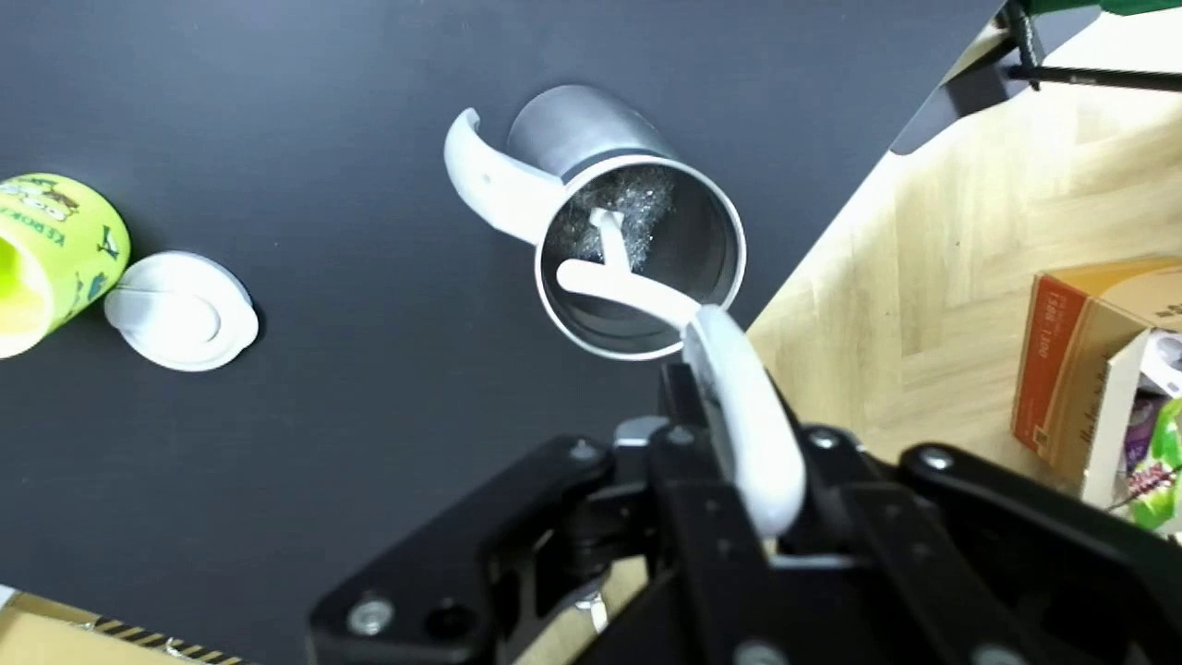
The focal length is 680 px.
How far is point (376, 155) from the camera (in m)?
0.455
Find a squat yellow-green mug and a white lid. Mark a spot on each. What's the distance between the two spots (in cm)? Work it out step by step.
Squat yellow-green mug: pixel (63, 232), depth ≈ 39.2 cm
White lid: pixel (178, 308), depth ≈ 46.4 cm
Difference across the image ≈ 4.7 cm
Depth difference = 46.4 - 39.2 = 7.2 cm
Total distance = sqrt(difference across the image^2 + depth difference^2) = sqrt(4.7^2 + 7.2^2) = 8.6 cm
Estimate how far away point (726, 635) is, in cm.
7.2
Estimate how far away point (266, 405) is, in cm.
51.9
